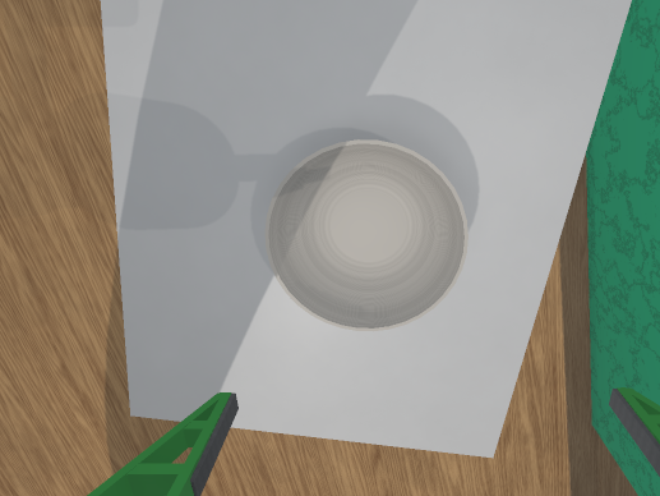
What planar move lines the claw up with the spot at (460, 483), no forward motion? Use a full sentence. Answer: To center the spot at (460, 483) on the tool axis, the gripper moves 3.1 inches right and 13.8 inches down.
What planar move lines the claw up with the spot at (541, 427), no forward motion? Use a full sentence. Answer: To center the spot at (541, 427) on the tool axis, the gripper moves 6.4 inches right and 10.6 inches down.
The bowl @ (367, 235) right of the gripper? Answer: no
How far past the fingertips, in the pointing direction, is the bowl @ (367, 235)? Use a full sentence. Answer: The remaining forward travel before the fingers are even with the bowl @ (367, 235) is 9.2 inches.
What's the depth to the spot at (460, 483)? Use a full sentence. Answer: The camera is separated from the spot at (460, 483) by 17.1 inches.
